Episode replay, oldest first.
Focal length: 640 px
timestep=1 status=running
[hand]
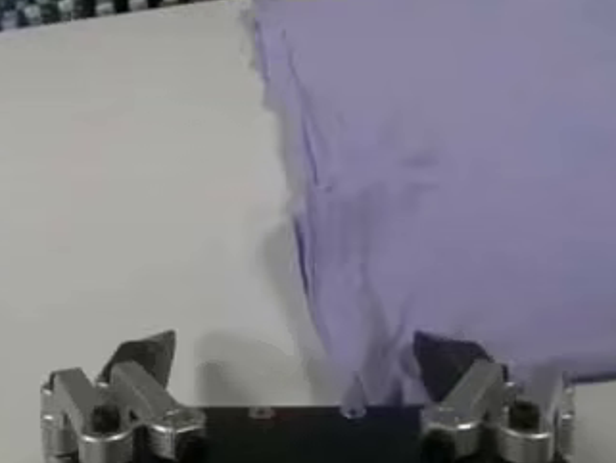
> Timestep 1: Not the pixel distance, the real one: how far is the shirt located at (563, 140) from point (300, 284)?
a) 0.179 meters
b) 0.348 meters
a)
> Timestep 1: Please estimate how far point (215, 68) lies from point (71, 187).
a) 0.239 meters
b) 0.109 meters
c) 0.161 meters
c)
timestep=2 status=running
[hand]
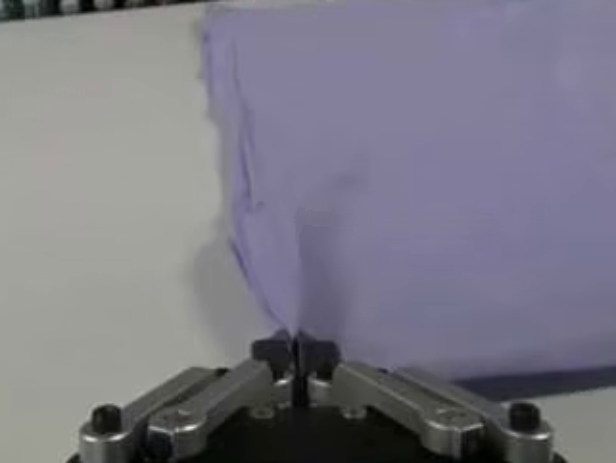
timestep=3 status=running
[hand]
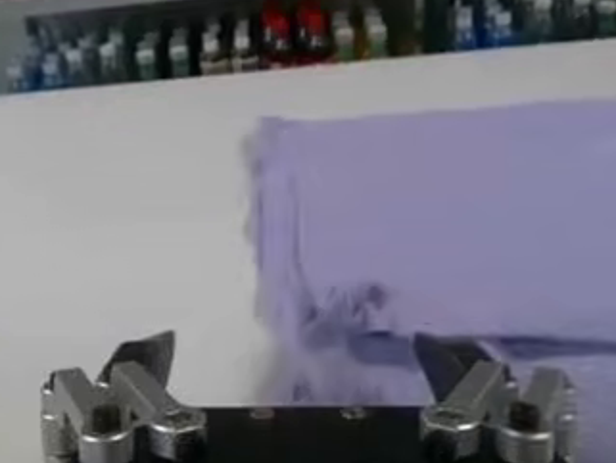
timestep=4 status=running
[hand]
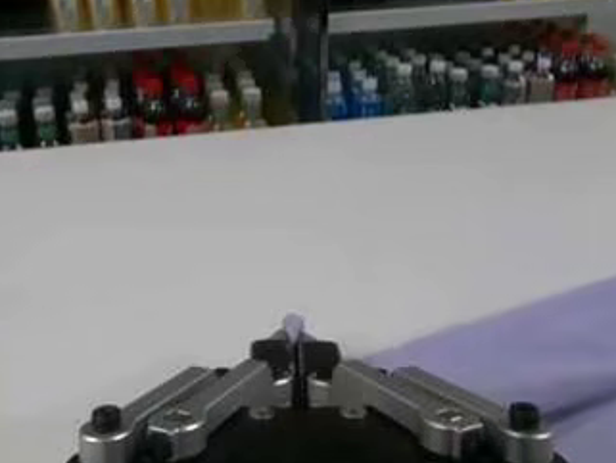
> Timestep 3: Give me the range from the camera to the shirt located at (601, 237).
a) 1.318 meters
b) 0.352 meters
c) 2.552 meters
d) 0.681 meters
b)
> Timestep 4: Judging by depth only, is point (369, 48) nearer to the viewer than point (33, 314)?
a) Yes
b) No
b)
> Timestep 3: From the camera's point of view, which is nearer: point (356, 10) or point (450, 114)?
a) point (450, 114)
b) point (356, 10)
a)
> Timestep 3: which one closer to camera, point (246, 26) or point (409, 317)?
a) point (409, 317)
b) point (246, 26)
a)
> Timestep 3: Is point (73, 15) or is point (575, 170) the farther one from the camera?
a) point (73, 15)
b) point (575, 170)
a)
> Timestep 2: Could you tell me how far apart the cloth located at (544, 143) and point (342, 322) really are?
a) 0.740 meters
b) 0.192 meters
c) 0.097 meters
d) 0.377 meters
b)
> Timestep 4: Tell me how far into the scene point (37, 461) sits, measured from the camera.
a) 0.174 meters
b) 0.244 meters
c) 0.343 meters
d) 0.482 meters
b)
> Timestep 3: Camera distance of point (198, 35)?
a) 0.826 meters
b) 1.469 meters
b)
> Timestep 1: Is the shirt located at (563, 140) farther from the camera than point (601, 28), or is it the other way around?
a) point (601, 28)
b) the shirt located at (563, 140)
a)
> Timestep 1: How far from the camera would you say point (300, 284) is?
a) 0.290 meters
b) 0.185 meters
a)
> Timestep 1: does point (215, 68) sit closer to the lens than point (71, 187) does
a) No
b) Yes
a)
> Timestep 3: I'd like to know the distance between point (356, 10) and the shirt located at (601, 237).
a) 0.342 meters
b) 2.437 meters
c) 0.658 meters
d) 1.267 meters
d)
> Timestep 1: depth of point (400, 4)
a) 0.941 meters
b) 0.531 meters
b)
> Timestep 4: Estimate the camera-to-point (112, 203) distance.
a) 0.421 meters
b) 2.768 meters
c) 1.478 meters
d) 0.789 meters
a)
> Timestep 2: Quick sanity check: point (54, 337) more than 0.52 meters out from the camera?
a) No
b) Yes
a)
